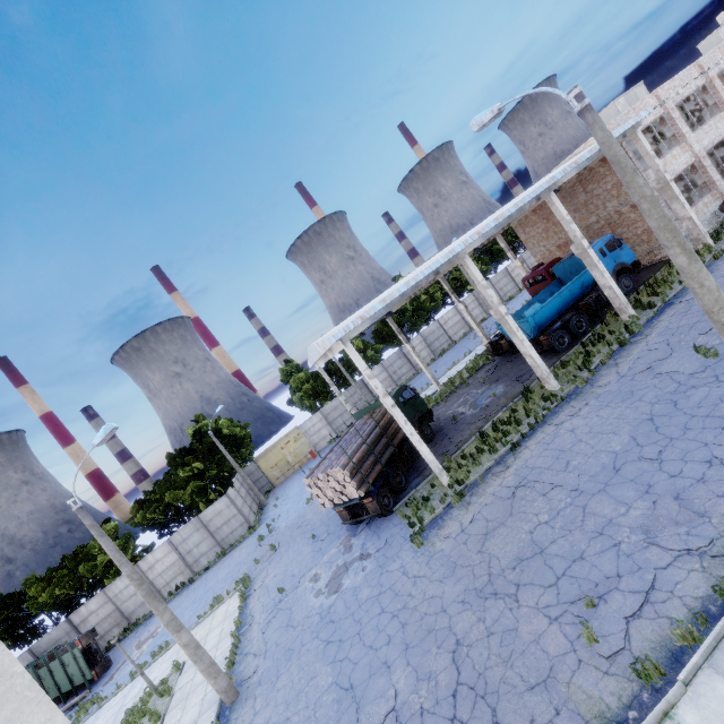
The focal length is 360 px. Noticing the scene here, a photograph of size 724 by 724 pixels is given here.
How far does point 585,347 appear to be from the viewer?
1917 centimetres

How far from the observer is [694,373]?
12.0 metres

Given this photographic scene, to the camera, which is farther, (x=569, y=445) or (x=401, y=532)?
(x=401, y=532)

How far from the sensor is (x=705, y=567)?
7004mm

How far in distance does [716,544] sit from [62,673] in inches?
1348

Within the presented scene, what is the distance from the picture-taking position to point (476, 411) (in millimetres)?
21312

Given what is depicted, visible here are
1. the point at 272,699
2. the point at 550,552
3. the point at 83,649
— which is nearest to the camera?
the point at 550,552

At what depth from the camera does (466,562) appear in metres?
11.2

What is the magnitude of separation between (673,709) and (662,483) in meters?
5.09

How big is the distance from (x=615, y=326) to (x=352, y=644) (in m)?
19.1

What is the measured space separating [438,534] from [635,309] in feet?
52.8

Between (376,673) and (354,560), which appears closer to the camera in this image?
(376,673)

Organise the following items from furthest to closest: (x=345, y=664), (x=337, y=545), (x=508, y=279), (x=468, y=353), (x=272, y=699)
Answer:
1. (x=508, y=279)
2. (x=468, y=353)
3. (x=337, y=545)
4. (x=272, y=699)
5. (x=345, y=664)

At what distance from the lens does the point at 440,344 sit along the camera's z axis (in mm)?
44719

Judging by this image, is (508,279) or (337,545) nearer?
(337,545)

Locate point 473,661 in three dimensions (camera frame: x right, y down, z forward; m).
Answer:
(2.57, 6.90, 8.34)

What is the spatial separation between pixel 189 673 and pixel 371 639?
11017 mm

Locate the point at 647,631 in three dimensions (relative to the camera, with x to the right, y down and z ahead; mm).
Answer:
(5289, 4996, 6703)

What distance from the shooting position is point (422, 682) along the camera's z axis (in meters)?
8.69

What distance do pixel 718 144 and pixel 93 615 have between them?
234 ft

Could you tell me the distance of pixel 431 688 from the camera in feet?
27.6

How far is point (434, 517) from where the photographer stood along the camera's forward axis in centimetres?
1439

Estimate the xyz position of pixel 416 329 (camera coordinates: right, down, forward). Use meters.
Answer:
(6.92, -4.07, 45.66)
